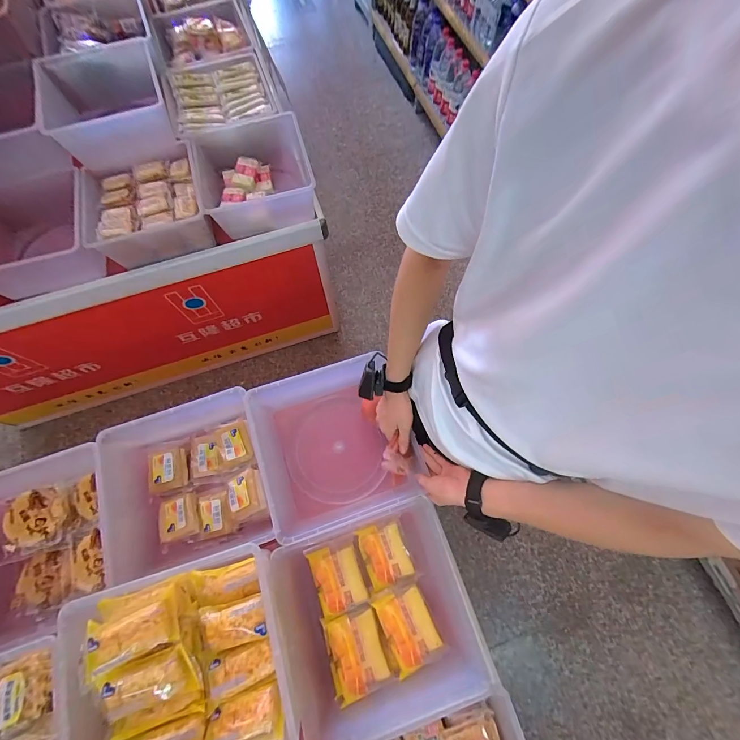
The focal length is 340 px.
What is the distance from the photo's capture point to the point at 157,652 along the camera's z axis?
0.51 m

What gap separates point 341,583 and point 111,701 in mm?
364

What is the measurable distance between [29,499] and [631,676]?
1846 millimetres

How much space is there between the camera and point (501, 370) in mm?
358

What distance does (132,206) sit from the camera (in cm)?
90.5

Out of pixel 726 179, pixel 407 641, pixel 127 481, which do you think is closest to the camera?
pixel 726 179

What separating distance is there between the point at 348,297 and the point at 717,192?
5.221ft

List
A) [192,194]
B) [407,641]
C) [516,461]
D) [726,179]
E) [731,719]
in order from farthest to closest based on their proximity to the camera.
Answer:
[731,719] > [192,194] > [407,641] > [516,461] > [726,179]

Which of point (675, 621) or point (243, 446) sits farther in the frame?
point (675, 621)

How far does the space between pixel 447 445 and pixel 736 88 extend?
470 mm

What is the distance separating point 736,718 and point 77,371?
2579 millimetres

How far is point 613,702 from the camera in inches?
46.13

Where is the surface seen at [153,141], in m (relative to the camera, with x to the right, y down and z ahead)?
(-0.587, -0.621, 0.931)

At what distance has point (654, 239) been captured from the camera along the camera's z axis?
18.9 cm

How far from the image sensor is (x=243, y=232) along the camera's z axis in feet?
3.19

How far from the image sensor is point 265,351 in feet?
5.17

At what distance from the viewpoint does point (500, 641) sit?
1236 millimetres

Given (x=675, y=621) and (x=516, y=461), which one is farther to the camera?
(x=675, y=621)

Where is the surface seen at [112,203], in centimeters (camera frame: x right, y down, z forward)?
(-69.2, -44.6, 92.1)

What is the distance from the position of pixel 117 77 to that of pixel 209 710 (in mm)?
1536

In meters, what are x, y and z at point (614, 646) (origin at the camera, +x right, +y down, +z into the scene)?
(0.866, 0.980, 1.215)

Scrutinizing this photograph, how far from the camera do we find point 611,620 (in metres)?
1.24

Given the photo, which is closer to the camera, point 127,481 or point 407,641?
point 407,641
